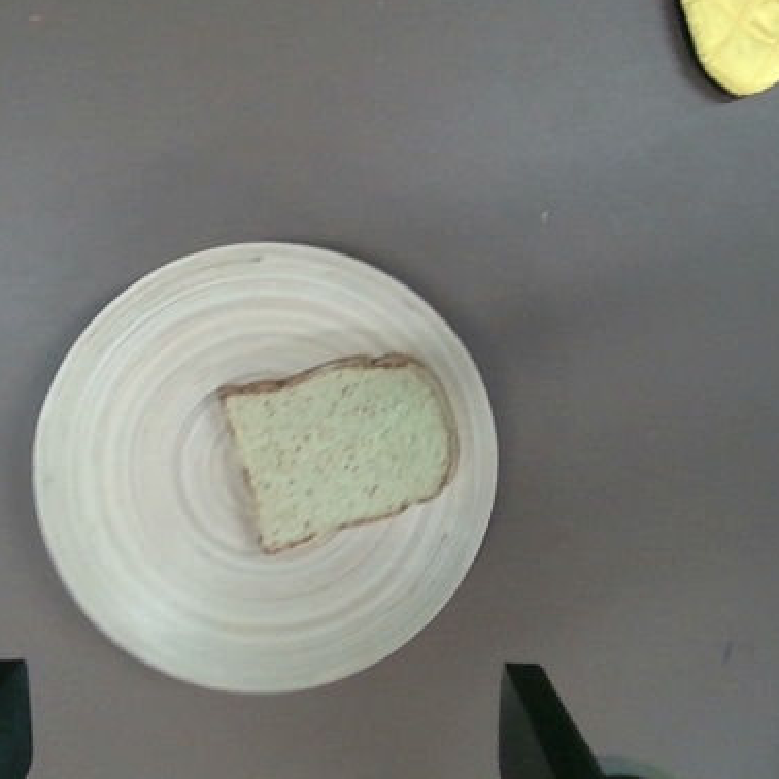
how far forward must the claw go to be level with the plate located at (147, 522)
372 millimetres
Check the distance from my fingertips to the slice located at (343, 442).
368 millimetres
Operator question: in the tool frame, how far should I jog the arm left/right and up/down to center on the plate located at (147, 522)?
left by 104 millimetres and down by 47 millimetres
